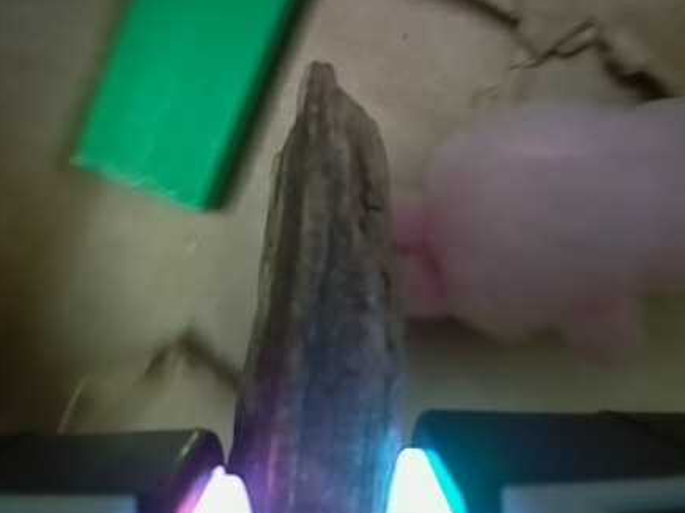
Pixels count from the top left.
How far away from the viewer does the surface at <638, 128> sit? 9.0 cm
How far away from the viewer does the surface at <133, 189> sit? 11.8 cm
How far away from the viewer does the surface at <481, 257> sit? 9.1 cm
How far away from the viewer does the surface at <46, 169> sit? 11.0 cm
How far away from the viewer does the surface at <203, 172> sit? 10.5 cm
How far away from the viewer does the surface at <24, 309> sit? 11.4 cm
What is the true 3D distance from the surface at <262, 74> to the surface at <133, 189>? 4.1 cm
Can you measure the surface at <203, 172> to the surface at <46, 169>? 3.8 cm
